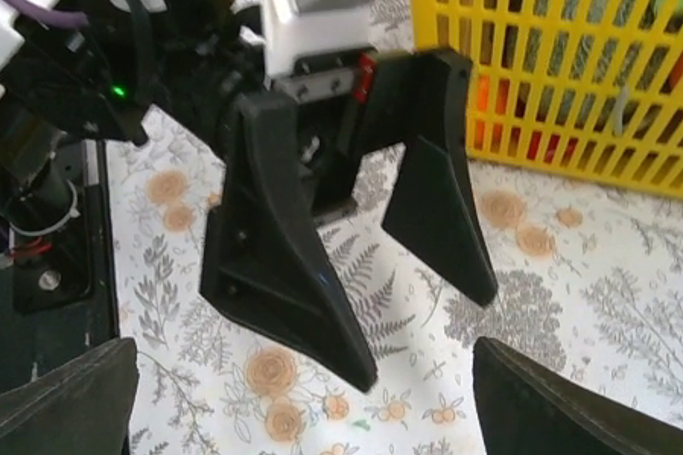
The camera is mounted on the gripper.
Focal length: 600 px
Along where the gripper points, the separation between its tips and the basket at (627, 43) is 27 cm.
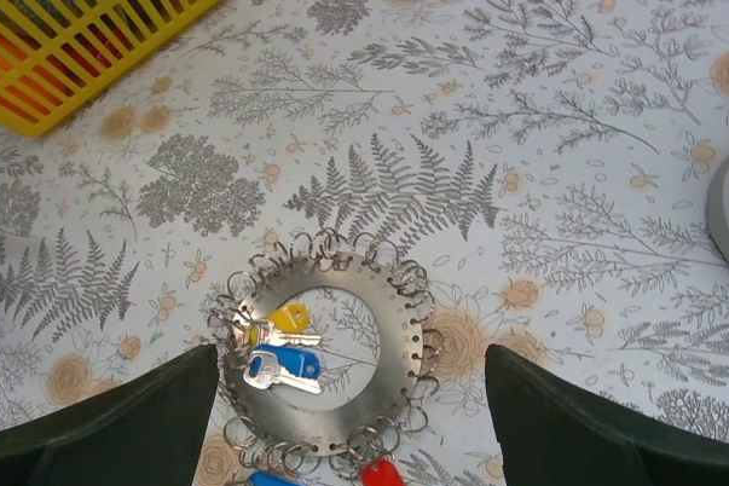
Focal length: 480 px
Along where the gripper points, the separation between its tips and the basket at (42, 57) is 33 cm.
